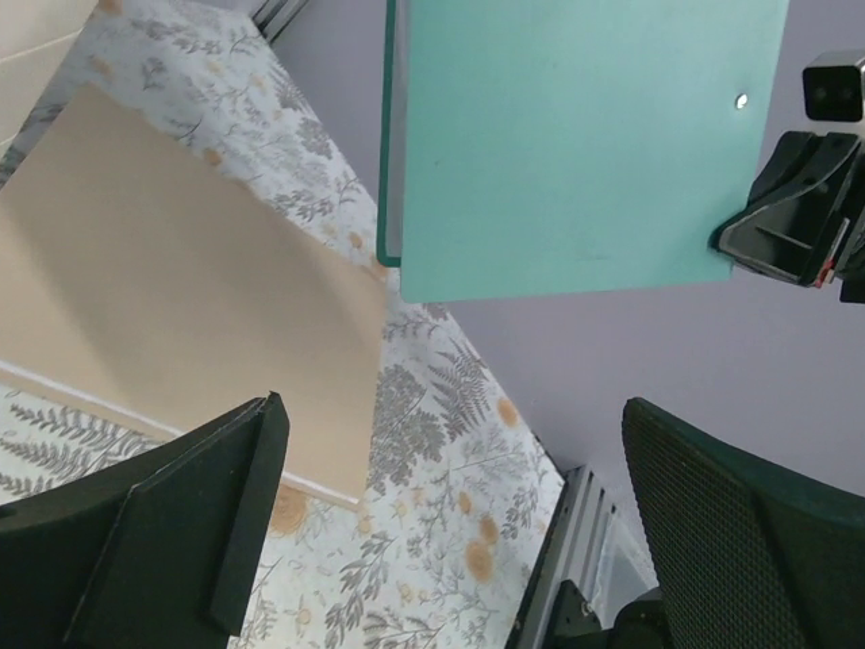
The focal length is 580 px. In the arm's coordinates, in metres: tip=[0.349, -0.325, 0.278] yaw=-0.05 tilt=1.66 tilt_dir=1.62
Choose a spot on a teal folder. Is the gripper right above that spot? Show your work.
Teal folder: at (576, 108)
Spot straight below the gripper: (38, 647)
Error right in the image ≈ 0.037 m
Error up in the image ≈ 0.183 m
Image right, in the arm's axes = (cos(yaw), sin(yaw)) = (cos(-0.05), sin(-0.05)) = (0.999, -0.050)
Image up, in the arm's axes = (-sin(yaw), cos(yaw)) = (0.050, 0.999)
Move = error right × image right + error up × image up = 0.037 × (0.999, -0.050) + 0.183 × (0.050, 0.999) = (0.046, 0.181) m
Target = tip + move = (0.349, -0.325) + (0.046, 0.181) = (0.395, -0.144) m
Length of the move = √(0.046² + 0.181²) = 0.187 m
Lined up (within 0.02 m)? 0.187 ≥ 0.02, so no
